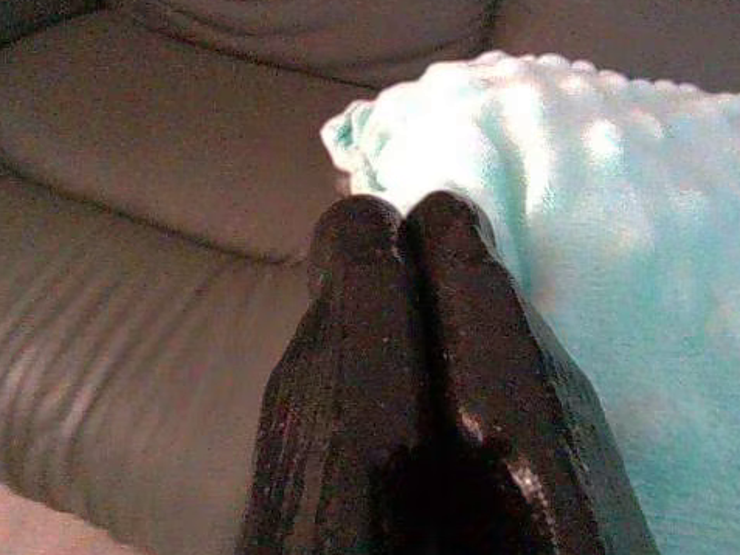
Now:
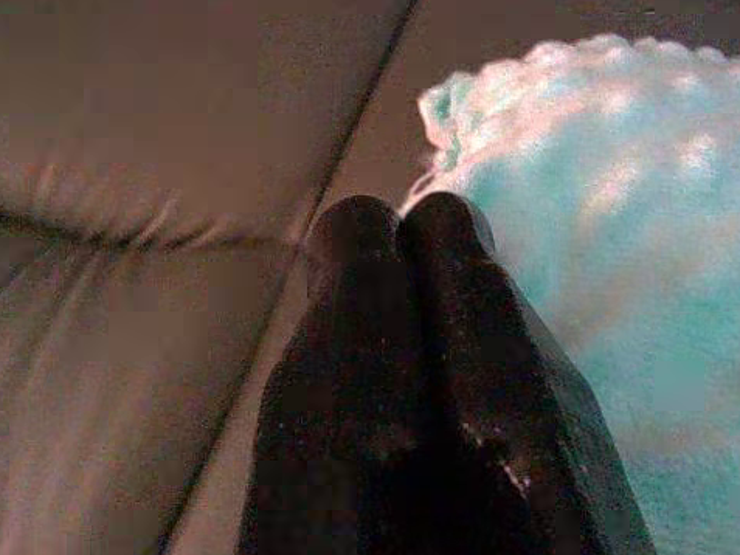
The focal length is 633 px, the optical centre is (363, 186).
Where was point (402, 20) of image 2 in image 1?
hidden
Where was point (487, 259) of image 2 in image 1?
on the gripper
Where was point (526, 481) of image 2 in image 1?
on the gripper
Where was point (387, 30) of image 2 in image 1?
hidden
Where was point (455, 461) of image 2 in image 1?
on the gripper
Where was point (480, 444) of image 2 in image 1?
on the gripper
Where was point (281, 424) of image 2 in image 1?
on the gripper
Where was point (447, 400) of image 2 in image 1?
on the gripper
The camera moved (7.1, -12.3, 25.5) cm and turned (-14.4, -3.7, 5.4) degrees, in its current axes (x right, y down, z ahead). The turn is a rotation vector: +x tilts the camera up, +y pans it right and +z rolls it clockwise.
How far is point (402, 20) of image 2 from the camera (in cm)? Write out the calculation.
In image 1: hidden, so can't triangulate
Estimated depth ~ 43.5 cm
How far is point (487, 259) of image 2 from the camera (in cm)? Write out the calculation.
In image 1: it moves with the camera, so can't triangulate
Estimated depth ~ 7.7 cm
